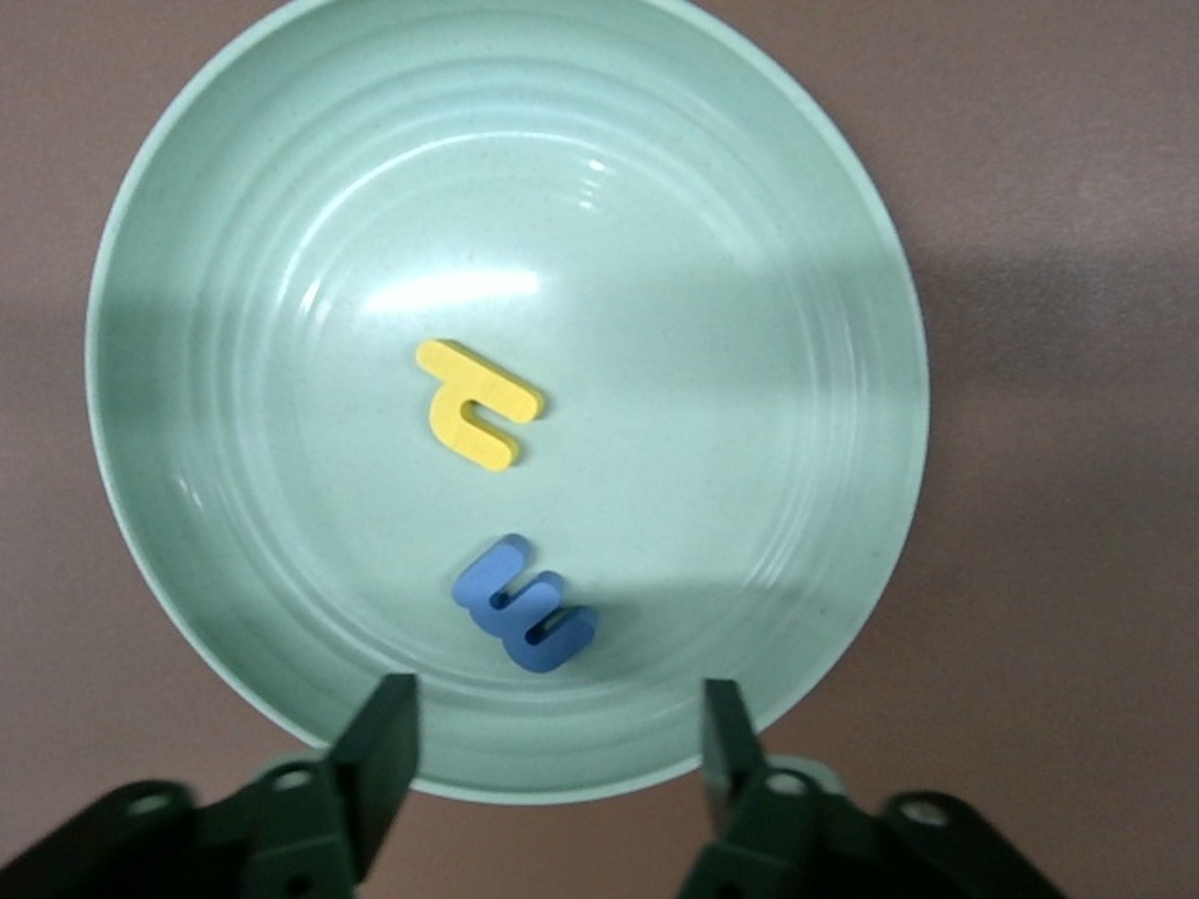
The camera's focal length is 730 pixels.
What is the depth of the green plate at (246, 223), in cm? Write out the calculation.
Physical size ≈ 19.7 cm
Edge pixels: (88, 402), (928, 402)
Size in the image = 928 − 88 = 840 px
Distance from the camera = focal length × physical size ÷ size in the image = 730 × 19.7 ÷ 840 = 17.1 cm
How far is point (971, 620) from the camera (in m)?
0.196
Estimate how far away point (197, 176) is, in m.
0.170
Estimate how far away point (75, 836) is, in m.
0.097
